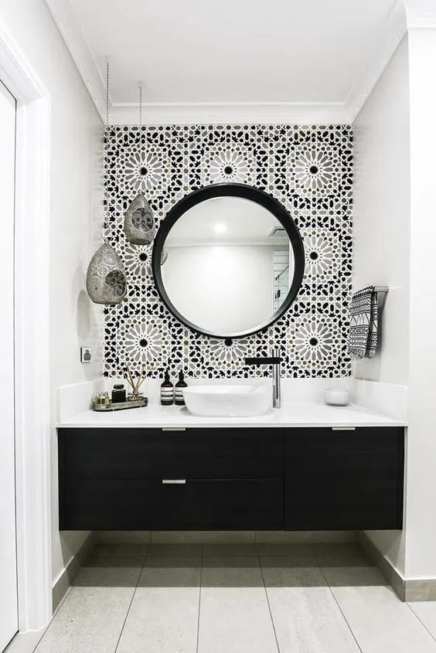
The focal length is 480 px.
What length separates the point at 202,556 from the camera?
8.54 ft

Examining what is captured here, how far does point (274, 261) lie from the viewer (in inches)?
114

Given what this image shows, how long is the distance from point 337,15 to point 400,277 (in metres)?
1.20

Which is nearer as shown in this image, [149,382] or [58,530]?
[58,530]

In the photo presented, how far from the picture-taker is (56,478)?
2119 mm

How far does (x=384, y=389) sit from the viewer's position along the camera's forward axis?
2.34m

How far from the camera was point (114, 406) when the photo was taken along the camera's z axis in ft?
8.34

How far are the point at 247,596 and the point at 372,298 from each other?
1523 mm

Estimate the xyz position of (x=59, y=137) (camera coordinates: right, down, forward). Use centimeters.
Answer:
(-70, -84, 215)

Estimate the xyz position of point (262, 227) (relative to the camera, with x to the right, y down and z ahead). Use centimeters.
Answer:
(27, -60, 291)

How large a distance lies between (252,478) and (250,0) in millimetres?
2079

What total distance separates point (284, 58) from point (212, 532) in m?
2.62

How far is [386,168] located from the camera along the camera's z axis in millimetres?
2398

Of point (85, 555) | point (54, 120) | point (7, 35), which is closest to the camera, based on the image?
point (7, 35)

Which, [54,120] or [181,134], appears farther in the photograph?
[181,134]

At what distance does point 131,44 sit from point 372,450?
2.24m

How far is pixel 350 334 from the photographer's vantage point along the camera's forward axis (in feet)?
8.89

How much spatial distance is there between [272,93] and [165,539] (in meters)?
2.64

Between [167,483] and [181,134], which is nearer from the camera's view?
[167,483]

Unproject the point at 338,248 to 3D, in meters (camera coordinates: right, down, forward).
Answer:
(0.73, -0.47, 2.90)

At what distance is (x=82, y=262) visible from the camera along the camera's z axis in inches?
99.1

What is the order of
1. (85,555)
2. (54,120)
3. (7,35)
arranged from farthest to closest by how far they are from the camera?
(85,555) > (54,120) > (7,35)

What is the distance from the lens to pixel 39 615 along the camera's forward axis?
192cm
